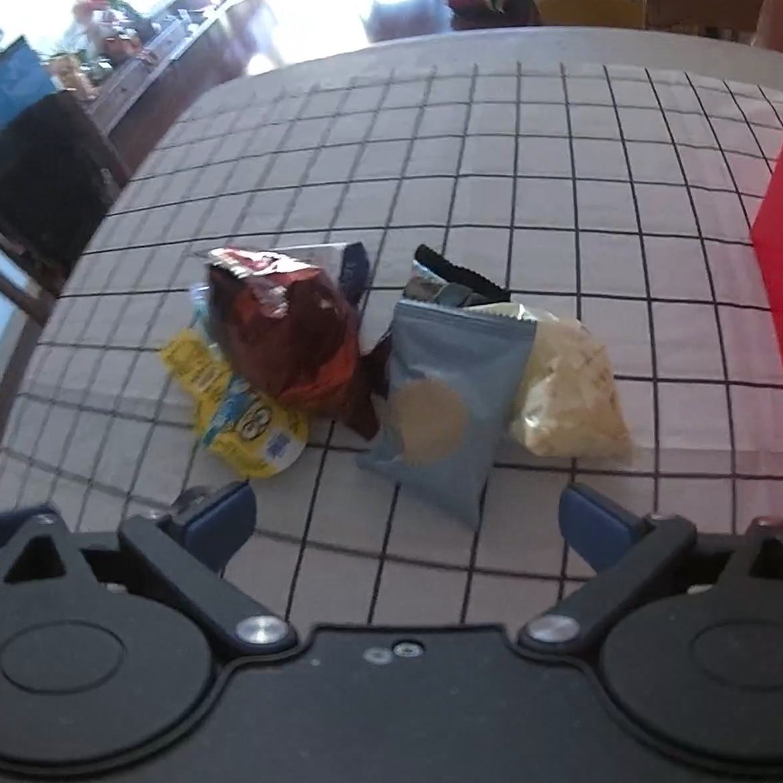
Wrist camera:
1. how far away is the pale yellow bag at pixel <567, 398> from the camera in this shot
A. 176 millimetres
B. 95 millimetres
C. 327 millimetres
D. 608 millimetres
A
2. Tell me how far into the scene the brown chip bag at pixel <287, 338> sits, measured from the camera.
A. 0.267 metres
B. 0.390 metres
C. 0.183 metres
C
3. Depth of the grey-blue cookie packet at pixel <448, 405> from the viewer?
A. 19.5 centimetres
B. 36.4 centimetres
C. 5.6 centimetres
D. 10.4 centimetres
A
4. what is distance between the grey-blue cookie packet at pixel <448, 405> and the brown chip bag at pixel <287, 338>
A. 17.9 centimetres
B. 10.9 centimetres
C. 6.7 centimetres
C
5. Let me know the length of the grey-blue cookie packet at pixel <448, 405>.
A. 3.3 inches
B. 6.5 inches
A
